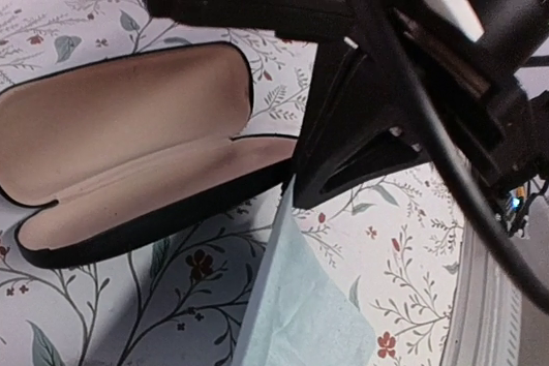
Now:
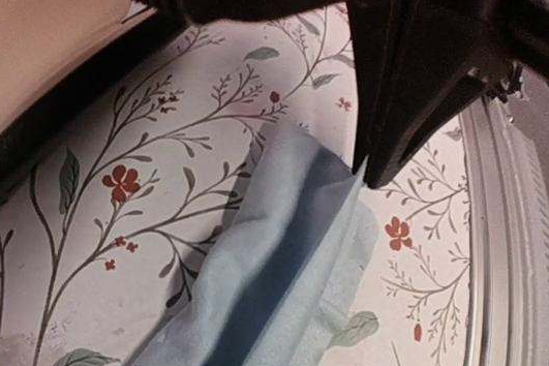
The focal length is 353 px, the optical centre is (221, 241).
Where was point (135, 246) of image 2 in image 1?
[202, 317]
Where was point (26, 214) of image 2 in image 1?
[122, 270]
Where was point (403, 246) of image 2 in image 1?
[387, 355]
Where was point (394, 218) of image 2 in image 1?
[386, 332]
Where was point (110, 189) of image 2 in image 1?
[190, 268]
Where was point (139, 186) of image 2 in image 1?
[212, 271]
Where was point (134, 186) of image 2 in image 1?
[209, 270]
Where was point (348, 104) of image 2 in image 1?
[375, 233]
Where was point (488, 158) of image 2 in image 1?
[475, 292]
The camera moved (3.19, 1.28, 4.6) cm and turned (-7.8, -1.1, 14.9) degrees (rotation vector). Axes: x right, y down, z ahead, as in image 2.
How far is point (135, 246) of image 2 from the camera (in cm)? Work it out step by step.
Match in image 1: (202, 317)
Lens distortion: small
Corrected for the turn = (202, 317) rotated by (7.8, 1.1, -14.9) degrees = (223, 270)
Parallax in x = 223 − 135 = 88 px
Pixels from centre = 223 − 221 = 2 px
Depth = (focal length × move right − pixels from centre × move ahead) / parallax = (353 × 3.19 − 2 × 4.6) / 88 = (1126.07 − 9.2) / 88 = 1116.87 / 88 = 12.7 cm
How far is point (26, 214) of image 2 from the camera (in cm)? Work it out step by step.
Match in image 1: (122, 270)
Lens distortion: too large to triangulate
Depth ≈ 12.0 cm
